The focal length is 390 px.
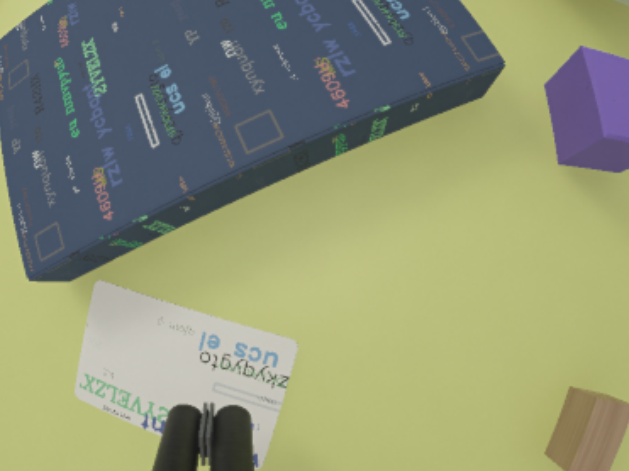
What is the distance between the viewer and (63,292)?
5.53 inches

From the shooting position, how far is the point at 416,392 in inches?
5.13

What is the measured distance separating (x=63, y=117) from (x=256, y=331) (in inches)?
4.32

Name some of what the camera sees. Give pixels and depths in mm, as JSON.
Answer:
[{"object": "block", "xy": [589, 432], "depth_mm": 105}, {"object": "card", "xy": [178, 363], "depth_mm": 134}, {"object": "book", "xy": [221, 70], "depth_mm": 120}]

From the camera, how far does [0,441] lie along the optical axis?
0.133 m

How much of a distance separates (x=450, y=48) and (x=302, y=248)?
88 mm

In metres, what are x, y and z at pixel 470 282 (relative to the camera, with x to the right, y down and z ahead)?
(0.057, 0.016, 0.134)

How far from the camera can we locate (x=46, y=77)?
125 millimetres

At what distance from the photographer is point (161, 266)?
0.140 meters

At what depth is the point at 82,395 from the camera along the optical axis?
13.4 centimetres

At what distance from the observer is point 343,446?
12.9cm

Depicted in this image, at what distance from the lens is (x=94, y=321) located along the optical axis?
0.138 metres

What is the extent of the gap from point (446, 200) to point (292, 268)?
6.2 cm

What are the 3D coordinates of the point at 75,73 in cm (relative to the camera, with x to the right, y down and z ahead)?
(-9.1, -6.6, 12.4)
